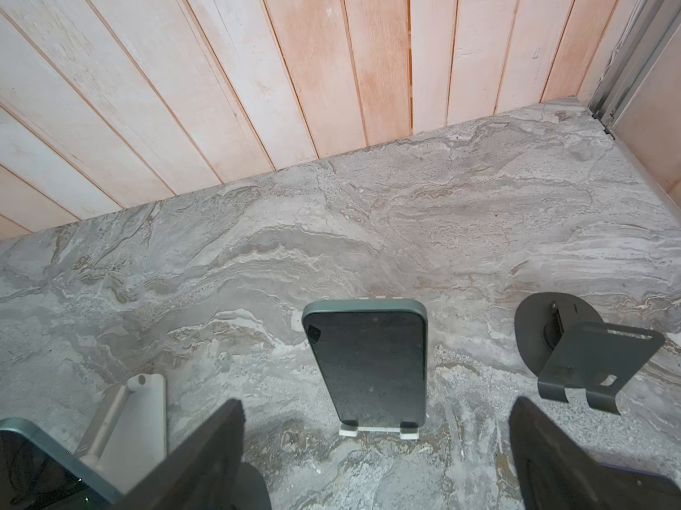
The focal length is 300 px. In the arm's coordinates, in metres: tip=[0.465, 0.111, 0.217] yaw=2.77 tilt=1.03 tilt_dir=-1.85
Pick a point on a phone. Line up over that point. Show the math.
Phone: pixel (365, 335)
Where the gripper would land: (405, 429)
Offset right in the image: about -0.014 m
Offset up in the image: about 0.042 m
Image right, in the arm's axes = (cos(yaw), sin(yaw)) = (cos(2.77), sin(2.77)) = (-0.932, 0.363)
Image up, in the arm's axes = (-sin(yaw), cos(yaw)) = (-0.363, -0.932)
Move = offset right * image right + offset up * image up = -0.014 * (-0.932, 0.363) + 0.042 * (-0.363, -0.932) = (-0.002, -0.044) m
Goal = tip + move = (0.465, 0.111) + (-0.002, -0.044) = (0.463, 0.067) m
Distance to move = sqrt((-0.002)^2 + (-0.044)^2) = 0.044 m
Already lined up (within 0.02 m)? 0.044 >= 0.02, so no
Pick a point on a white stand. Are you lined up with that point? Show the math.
White stand: pixel (123, 445)
Where the gripper would land: (405, 429)
Offset right in the image: about -0.261 m
Offset up in the image: about -0.010 m
Image right, in the arm's axes = (cos(yaw), sin(yaw)) = (cos(2.77), sin(2.77)) = (-0.932, 0.363)
Image up, in the arm's axes = (-sin(yaw), cos(yaw)) = (-0.363, -0.932)
Move = offset right * image right + offset up * image up = -0.261 * (-0.932, 0.363) + (-0.010) * (-0.363, -0.932) = (0.247, -0.085) m
Goal = tip + move = (0.465, 0.111) + (0.247, -0.085) = (0.712, 0.026) m
Distance to move = sqrt(0.247^2 + (-0.085)^2) = 0.261 m
Lined up (within 0.02 m)? 0.261 >= 0.02, so no
